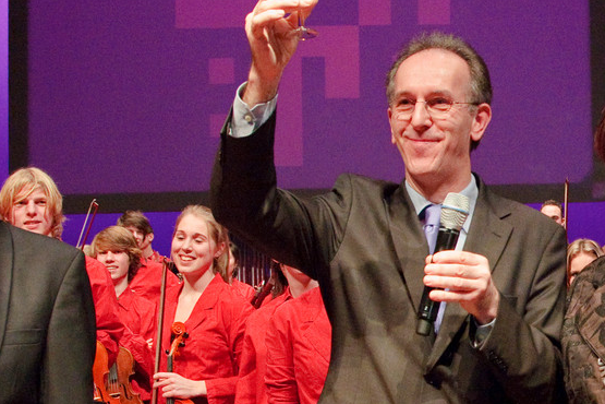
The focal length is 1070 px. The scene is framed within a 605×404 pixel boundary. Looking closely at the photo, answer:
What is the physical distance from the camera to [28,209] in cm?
415

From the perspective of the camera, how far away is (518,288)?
196 cm

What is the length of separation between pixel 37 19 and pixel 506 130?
2853 mm

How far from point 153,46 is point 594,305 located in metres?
4.82

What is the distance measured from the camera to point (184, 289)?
4688mm

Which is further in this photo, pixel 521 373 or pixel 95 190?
pixel 95 190

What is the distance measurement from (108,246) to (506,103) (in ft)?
8.28

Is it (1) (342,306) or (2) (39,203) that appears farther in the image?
(2) (39,203)

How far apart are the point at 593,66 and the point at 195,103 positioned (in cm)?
240

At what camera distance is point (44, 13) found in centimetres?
649

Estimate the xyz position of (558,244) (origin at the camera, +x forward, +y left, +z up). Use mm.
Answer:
(2038, -496, -81)

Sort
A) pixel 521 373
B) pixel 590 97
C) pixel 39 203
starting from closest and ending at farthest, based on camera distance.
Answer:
pixel 521 373
pixel 39 203
pixel 590 97

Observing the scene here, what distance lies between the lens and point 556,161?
247 inches

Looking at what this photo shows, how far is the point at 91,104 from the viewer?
21.1ft

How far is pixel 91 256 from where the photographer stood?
5410 mm

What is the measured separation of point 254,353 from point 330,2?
2862 mm

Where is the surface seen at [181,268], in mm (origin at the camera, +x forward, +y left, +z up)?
(4570, 510, -281)

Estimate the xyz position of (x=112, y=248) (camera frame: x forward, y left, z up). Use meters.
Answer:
(5.30, 0.92, -0.23)

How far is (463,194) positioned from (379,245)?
195 mm

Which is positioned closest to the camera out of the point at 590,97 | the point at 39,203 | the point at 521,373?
the point at 521,373

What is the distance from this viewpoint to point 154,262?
5362 mm

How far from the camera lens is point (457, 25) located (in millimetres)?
6385
